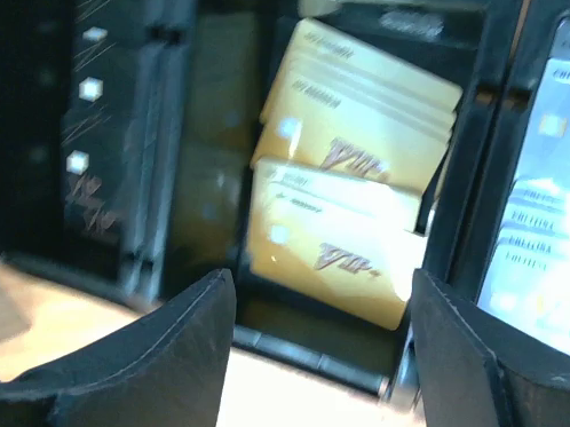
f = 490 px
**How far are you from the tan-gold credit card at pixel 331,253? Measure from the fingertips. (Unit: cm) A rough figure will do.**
Approx. 11 cm

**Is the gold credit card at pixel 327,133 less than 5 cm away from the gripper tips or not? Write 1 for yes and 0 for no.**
0

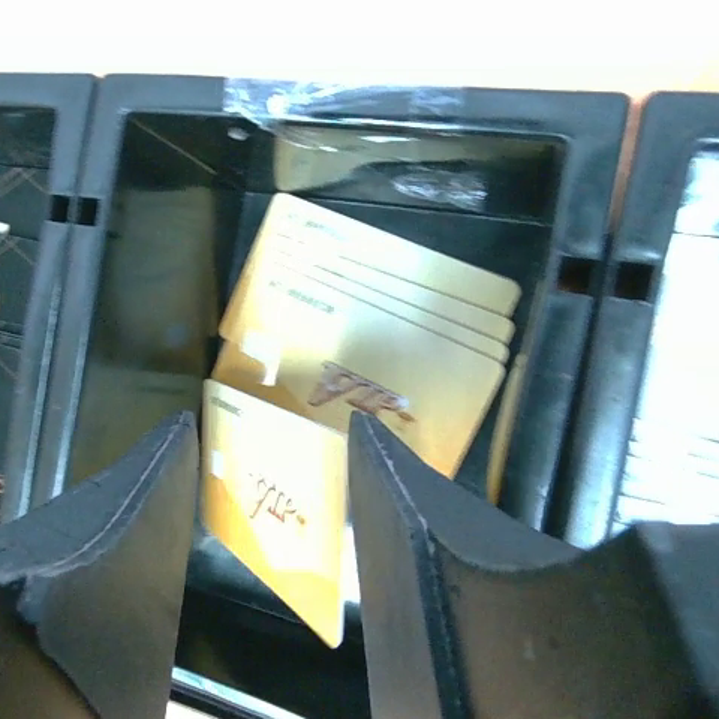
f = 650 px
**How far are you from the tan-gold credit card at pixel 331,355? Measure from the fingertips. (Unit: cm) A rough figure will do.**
Approx. 7 cm

